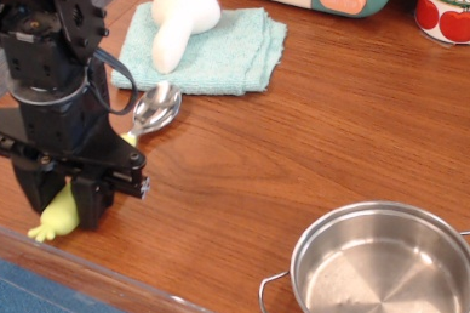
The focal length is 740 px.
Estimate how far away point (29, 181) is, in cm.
43.3
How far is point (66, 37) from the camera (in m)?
0.353
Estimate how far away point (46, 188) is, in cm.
45.2
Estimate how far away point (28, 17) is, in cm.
36.2
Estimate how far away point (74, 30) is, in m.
0.356
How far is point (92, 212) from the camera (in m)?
0.435
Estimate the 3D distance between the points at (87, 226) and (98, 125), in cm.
6.5
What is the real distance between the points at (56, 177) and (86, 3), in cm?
13.8
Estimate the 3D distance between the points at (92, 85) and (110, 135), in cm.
3.1
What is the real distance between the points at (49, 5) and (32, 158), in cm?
12.4
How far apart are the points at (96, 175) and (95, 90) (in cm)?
4.8
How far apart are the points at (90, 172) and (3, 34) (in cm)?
9.5
